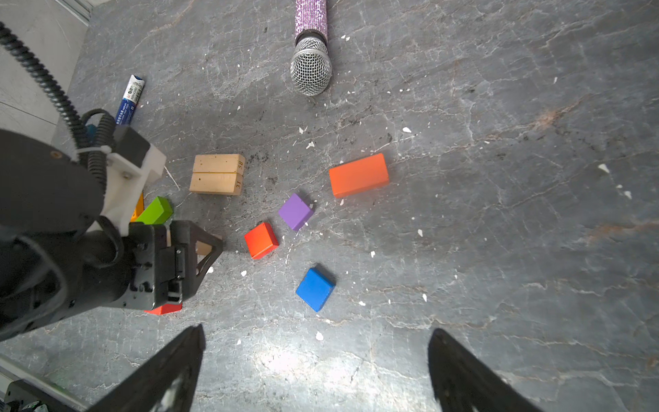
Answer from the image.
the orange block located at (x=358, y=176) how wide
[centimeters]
Probably around 3.2 centimeters.
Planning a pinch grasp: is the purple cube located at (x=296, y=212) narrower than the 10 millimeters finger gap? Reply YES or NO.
NO
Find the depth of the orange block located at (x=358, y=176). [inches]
It's 9.6 inches away.
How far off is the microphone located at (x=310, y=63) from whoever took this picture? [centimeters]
Somewhere near 25.7 centimeters.
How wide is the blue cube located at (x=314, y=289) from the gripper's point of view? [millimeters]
Approximately 31 millimeters.
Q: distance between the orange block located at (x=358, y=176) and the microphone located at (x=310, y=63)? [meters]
Straight line: 0.131 meters.
